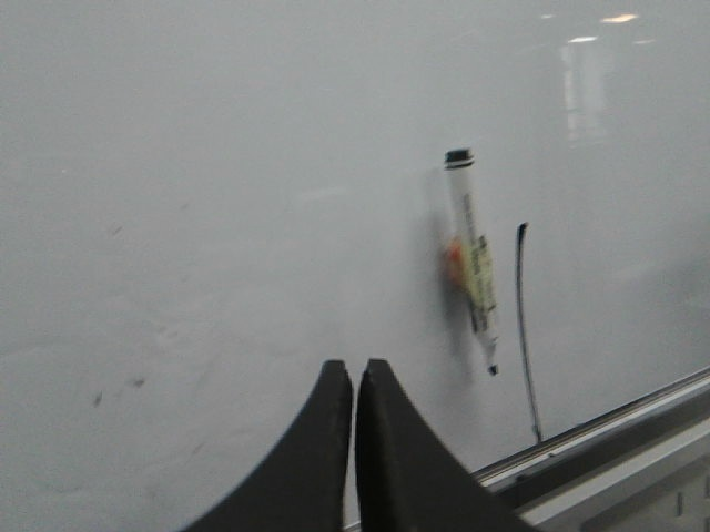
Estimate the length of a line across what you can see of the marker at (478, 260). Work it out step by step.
True span ≈ 1.6 cm
Edge pixels: (463, 263), (490, 259)
Span in pixels = √((490 − 463)² + (263 − 259)²) = 27 px
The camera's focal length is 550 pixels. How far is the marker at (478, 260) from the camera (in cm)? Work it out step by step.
Depth = focal length × true span / span in pixels = 550 × 1.6 / 27 = 32.6 cm
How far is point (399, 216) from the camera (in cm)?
31.0
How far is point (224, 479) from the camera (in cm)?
28.0
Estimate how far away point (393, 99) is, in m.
0.298
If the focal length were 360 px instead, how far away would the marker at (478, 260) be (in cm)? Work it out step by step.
Depth = focal length × true span / span in pixels = 360 × 1.6 / 27 = 21.3 cm
